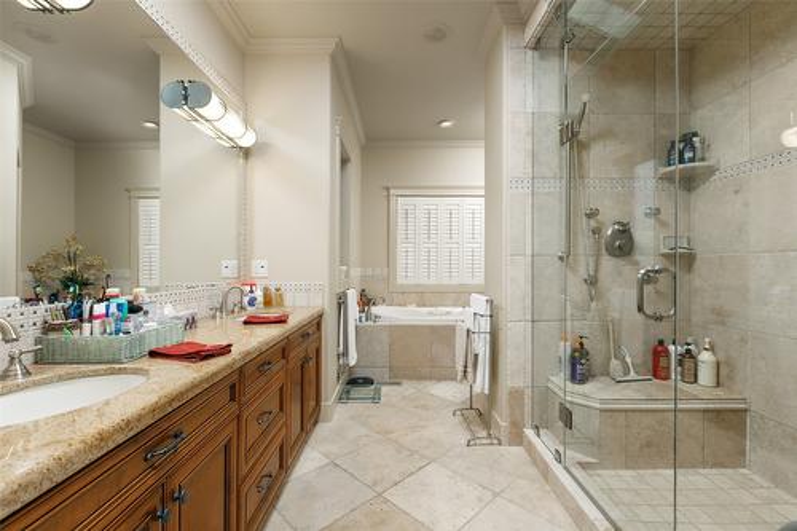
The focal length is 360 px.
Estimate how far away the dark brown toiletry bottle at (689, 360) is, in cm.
206.2
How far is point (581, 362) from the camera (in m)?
2.10
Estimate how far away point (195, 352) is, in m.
1.19
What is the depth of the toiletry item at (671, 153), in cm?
203.9
